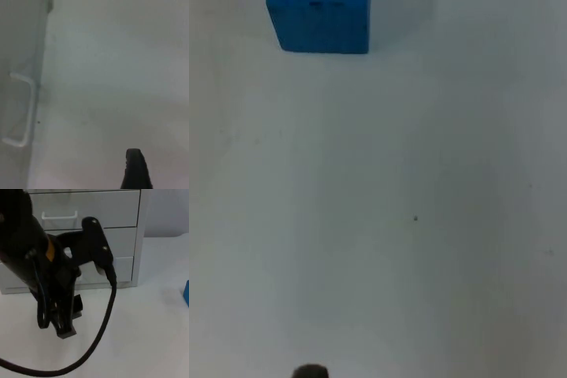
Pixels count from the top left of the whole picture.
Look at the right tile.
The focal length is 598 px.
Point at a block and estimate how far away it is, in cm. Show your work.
Location: (319, 20)
Edge pixels: (272, 23), (369, 23)
Apparent size = 369 - 272 = 97 px
True size ≈ 5.0 cm
Depth = focal length × true size / apparent size = 598 × 5.0 / 97 = 30.8 cm
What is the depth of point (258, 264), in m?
0.328
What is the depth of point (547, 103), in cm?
33.5
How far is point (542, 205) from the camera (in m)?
0.327
